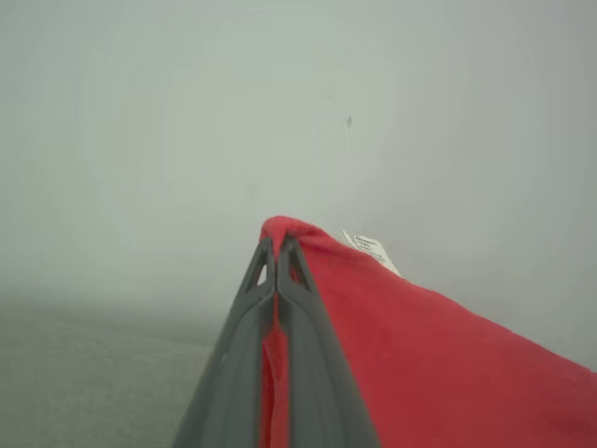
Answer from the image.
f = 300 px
<question>quick check: the spot at (45, 280) or the spot at (194, 22) closer to cam? Reply in plain English.</question>
<answer>The spot at (194, 22) is the nearer one.</answer>
<question>quick check: the spot at (570, 181) or the spot at (119, 364) closer to cam? Reply in plain English.</question>
<answer>The spot at (119, 364) is the nearer one.</answer>
<question>quick check: the spot at (400, 246) or the spot at (263, 23) closer to cam? Reply in plain English.</question>
<answer>The spot at (263, 23) is the nearer one.</answer>
<question>Straight-line distance, the spot at (45, 280) to the spot at (570, 181)? A rough figure will do. Reply in plain English.</question>
<answer>Best guess: 73 centimeters.</answer>
